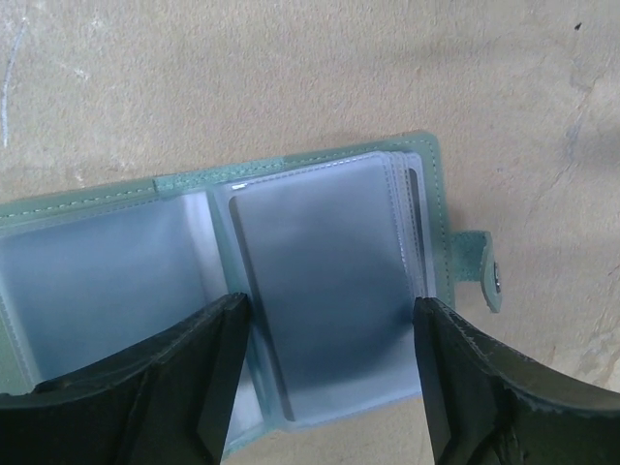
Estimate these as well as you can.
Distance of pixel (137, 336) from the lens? 148 millimetres
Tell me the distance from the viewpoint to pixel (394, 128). 155 millimetres
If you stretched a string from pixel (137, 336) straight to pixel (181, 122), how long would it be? 74 millimetres
